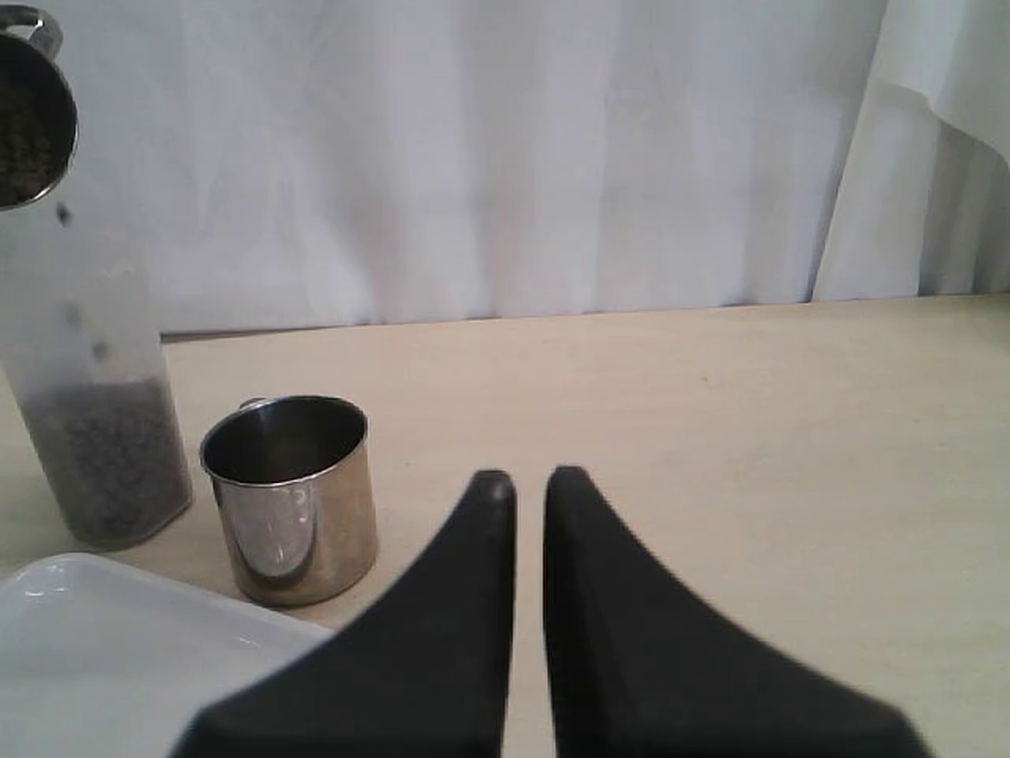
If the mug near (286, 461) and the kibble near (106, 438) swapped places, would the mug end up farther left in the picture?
Yes.
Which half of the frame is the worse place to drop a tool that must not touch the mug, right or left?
Left.
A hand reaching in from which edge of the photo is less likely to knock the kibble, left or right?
Right.
